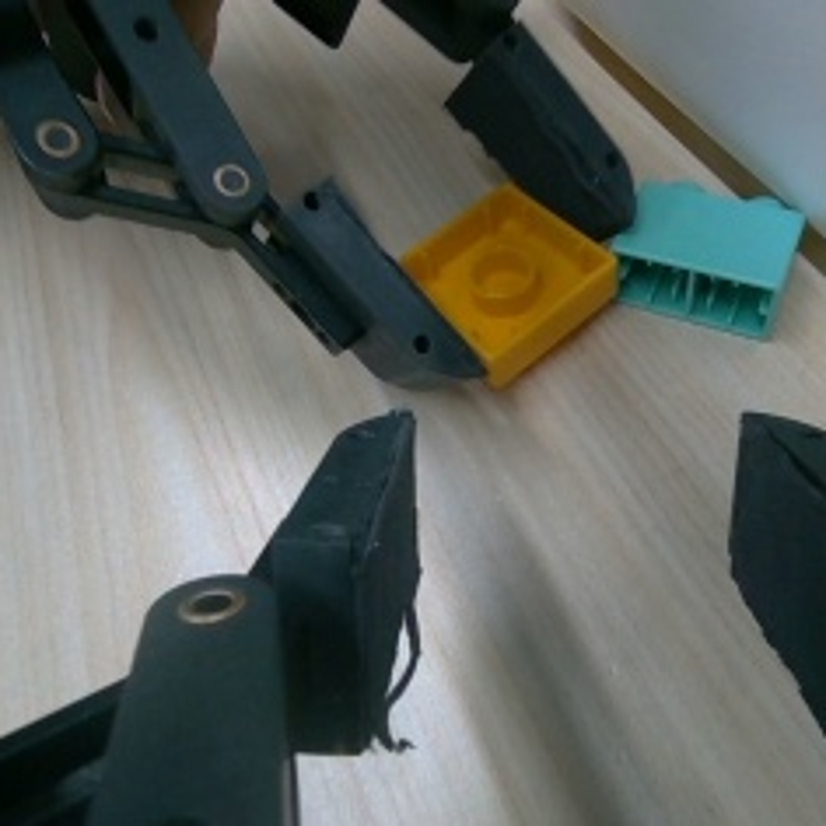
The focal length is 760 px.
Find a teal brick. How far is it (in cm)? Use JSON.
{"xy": [705, 257], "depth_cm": 13.6}
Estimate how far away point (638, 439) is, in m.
0.136
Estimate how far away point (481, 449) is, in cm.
13.9
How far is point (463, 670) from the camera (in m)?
0.119
